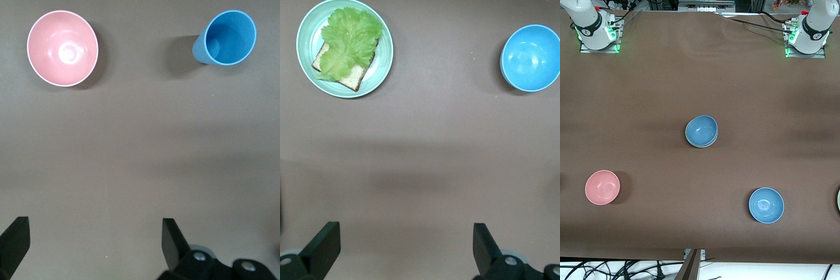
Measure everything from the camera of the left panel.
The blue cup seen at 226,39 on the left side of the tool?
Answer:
No.
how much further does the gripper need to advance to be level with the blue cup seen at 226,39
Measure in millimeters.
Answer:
About 291 mm.
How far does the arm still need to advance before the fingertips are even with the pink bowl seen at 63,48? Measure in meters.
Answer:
About 0.326 m.
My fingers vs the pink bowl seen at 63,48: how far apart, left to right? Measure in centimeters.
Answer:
Left by 8.8 cm.
